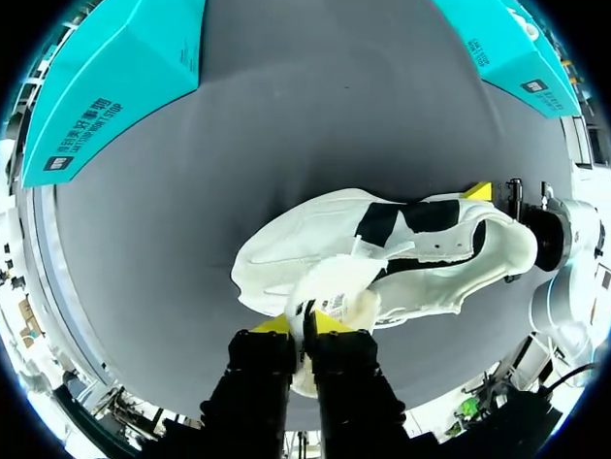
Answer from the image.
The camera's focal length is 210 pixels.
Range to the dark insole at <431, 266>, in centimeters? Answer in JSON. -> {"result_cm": 17}
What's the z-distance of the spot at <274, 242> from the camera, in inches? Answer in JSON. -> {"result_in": 6}
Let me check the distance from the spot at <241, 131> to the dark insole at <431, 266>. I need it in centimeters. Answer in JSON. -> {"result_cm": 23}
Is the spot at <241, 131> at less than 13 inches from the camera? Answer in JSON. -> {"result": true}
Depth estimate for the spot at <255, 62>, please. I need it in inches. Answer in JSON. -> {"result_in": 7}
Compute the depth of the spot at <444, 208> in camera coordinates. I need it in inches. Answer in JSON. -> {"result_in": 5}
